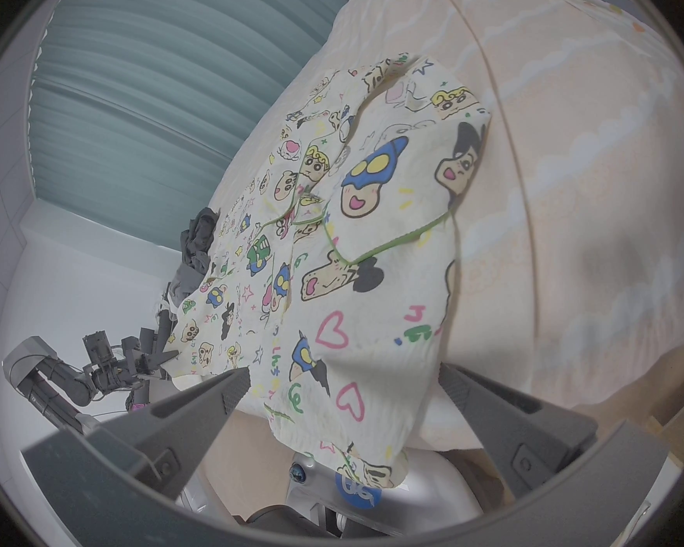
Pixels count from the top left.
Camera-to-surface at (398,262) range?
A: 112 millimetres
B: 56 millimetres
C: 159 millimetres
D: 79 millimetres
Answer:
A
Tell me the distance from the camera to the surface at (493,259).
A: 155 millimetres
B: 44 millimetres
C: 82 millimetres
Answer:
C
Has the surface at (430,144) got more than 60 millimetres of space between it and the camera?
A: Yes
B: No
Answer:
A
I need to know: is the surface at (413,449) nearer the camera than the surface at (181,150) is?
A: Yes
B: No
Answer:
A
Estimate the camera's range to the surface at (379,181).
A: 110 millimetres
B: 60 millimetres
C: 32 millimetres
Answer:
A
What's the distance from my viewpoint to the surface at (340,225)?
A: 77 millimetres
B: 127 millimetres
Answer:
B
